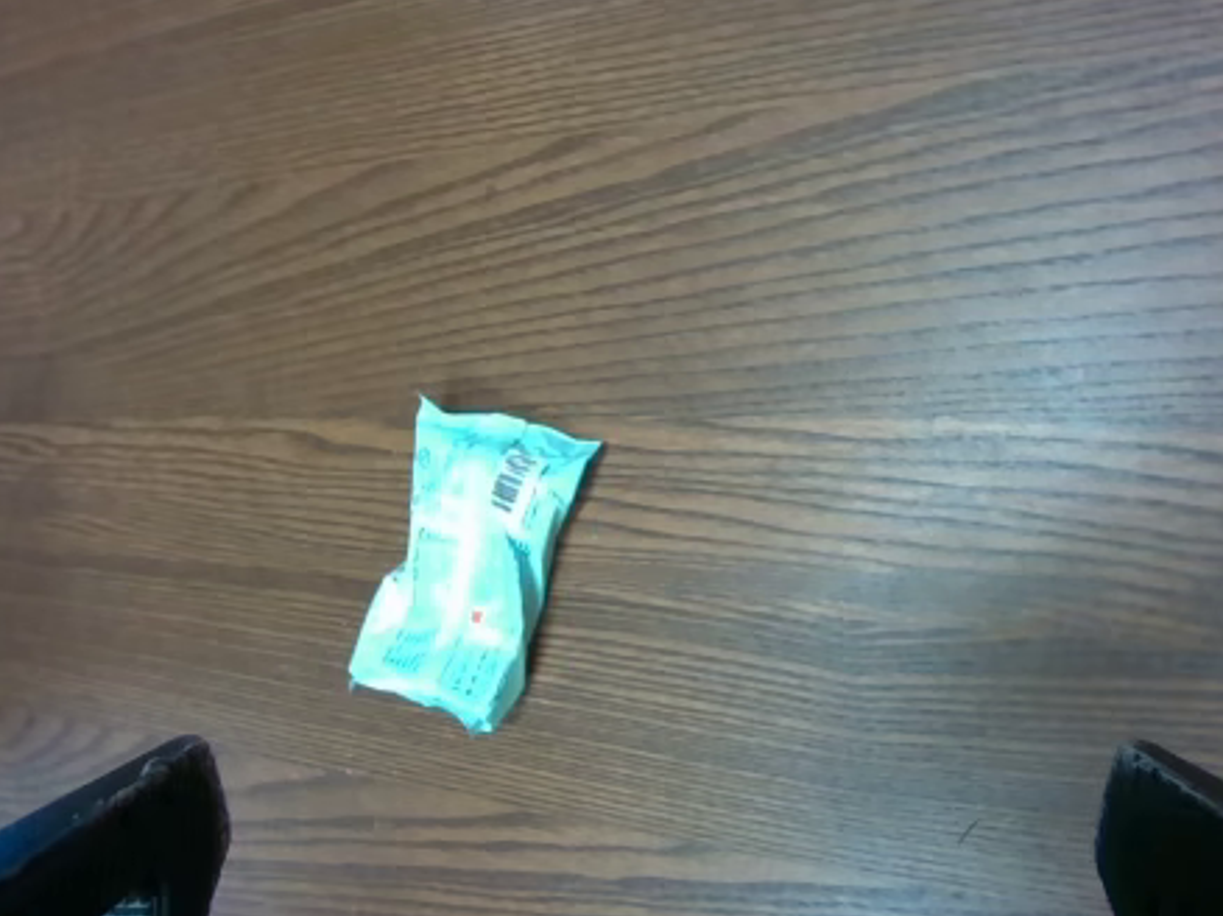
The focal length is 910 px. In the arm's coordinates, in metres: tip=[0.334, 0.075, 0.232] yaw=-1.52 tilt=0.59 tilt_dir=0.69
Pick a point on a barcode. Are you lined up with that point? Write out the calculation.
Barcode: at (517, 462)
Spot straight below the gripper: (917, 581)
Error right in the image: about -0.156 m
Error up in the image: about 0.044 m
Image right, in the arm's axes = (cos(yaw), sin(yaw)) = (cos(-1.52), sin(-1.52)) = (0.051, -0.999)
Image up, in the arm's axes = (-sin(yaw), cos(yaw)) = (0.999, 0.051)
Move = error right * image right + error up * image up = -0.156 * (0.051, -0.999) + 0.044 * (0.999, 0.051) = (0.036, 0.158) m
New position = tip + move = (0.334, 0.075) + (0.036, 0.158) = (0.370, 0.233) m
Length of the move = sqrt(0.036^2 + 0.158^2) = 0.162 m
Lined up (within 0.02 m)? 0.162 >= 0.02, so no
